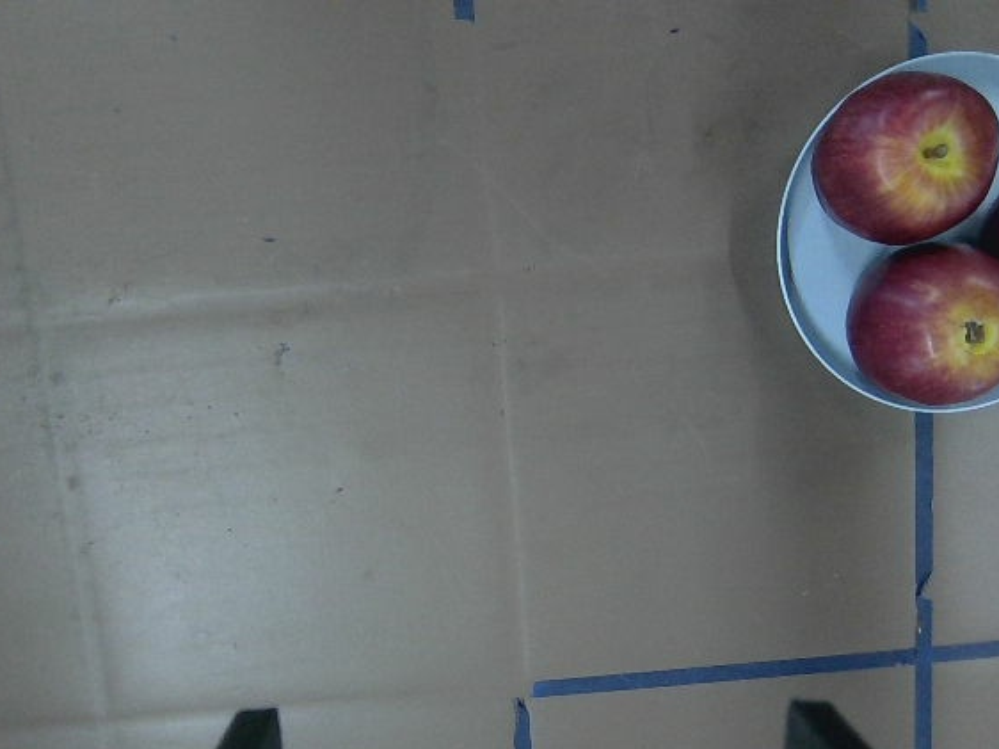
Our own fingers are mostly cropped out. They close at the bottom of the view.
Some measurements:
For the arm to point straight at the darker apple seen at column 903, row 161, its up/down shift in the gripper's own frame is 155 mm up.
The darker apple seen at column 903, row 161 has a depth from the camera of 369 mm.
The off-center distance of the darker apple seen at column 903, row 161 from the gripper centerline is 181 mm to the right.
